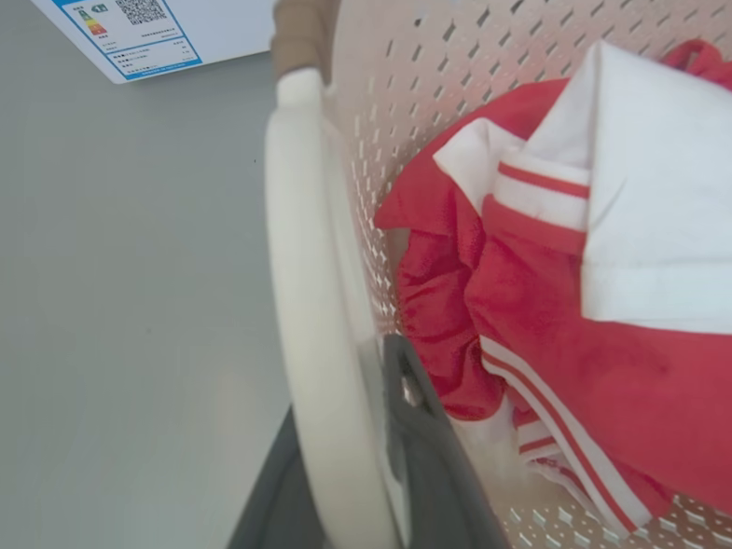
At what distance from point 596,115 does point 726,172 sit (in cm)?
3.6

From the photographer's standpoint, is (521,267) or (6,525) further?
(6,525)

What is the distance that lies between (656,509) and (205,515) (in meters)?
0.192

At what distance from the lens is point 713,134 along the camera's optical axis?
114 mm

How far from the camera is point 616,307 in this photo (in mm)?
120

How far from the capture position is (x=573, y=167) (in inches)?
4.87

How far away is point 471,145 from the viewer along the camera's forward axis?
155 millimetres

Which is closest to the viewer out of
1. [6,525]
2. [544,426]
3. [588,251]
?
[588,251]

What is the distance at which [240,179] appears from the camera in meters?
0.226

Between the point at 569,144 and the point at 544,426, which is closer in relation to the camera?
the point at 569,144

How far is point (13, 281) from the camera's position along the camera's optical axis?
8.83 inches

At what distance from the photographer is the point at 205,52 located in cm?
20.4

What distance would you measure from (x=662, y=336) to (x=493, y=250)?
53mm

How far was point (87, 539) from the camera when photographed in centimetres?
21.6

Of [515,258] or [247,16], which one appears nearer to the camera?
[515,258]

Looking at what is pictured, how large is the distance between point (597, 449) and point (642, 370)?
3.0cm

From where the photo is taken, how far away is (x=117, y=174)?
22.7cm

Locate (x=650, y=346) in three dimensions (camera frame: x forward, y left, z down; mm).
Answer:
(121, -78, 20)

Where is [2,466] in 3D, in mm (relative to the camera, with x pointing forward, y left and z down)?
(219, 180, 95)

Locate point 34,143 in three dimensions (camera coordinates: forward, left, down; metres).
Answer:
(0.229, 0.169, -0.067)

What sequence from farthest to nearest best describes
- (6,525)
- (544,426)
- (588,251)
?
(6,525) → (544,426) → (588,251)

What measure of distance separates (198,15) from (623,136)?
162 millimetres

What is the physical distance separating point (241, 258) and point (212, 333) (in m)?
0.039
